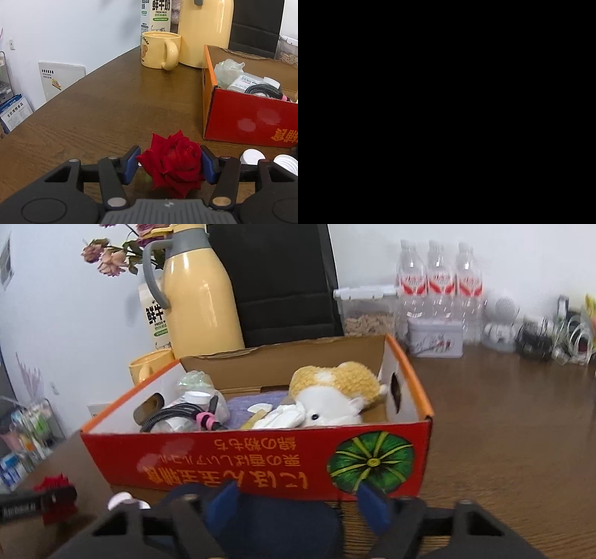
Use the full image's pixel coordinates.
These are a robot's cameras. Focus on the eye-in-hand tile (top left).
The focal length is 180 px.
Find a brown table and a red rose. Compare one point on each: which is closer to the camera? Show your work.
Brown table: pixel (104, 101), depth ≈ 27.6 cm
Red rose: pixel (173, 162), depth ≈ 12.4 cm
Comparison: 12.4 < 27.6
Closer: red rose
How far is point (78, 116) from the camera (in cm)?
23.4
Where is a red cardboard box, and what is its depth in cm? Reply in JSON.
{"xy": [267, 122], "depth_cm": 18.5}
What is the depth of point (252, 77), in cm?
29.2
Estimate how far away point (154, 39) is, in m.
0.380
